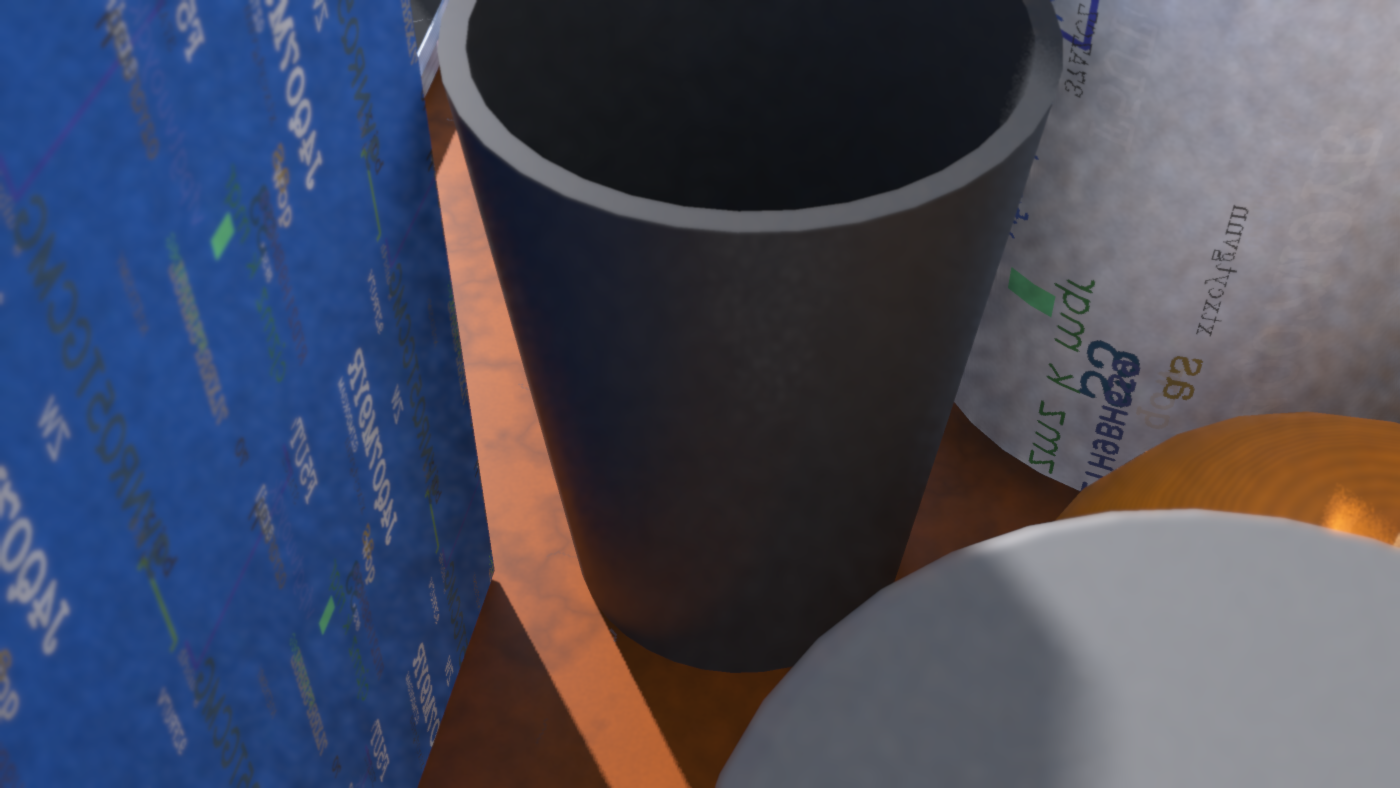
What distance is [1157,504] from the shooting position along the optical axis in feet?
0.567

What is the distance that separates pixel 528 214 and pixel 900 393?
4.7cm

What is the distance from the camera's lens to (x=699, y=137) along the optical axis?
228mm

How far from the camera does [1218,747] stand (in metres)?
0.086

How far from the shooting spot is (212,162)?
134mm

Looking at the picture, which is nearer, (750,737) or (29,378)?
(750,737)

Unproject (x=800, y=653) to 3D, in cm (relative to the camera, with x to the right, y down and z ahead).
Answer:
(1.4, 3.5, 23.1)

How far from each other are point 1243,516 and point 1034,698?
0.76 inches

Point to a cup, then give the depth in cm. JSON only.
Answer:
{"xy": [752, 334], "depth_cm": 17.3}

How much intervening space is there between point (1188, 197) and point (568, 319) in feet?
0.256

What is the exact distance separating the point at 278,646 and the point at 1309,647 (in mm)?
104

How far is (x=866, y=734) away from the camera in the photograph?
87mm

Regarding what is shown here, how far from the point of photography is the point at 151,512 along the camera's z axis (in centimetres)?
13.2

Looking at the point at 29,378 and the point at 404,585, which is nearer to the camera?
the point at 29,378

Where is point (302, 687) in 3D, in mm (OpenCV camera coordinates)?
(-40, 30, 172)

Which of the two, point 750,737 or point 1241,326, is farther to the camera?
point 1241,326

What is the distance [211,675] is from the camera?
148mm

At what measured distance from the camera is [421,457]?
0.201m
